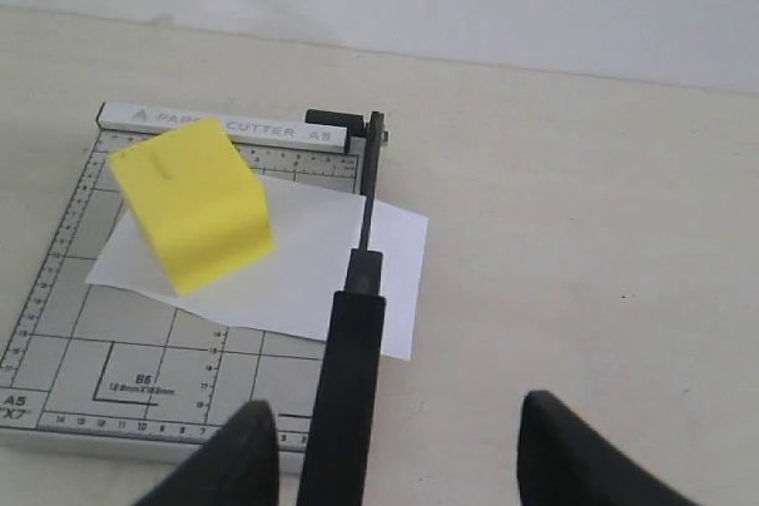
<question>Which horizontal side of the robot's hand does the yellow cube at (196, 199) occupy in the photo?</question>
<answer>Left</answer>
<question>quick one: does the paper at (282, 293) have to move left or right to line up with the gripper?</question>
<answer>Right</answer>
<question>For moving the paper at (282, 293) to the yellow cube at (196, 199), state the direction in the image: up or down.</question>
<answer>Up</answer>
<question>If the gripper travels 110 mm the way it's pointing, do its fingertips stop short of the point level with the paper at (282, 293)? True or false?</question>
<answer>True</answer>
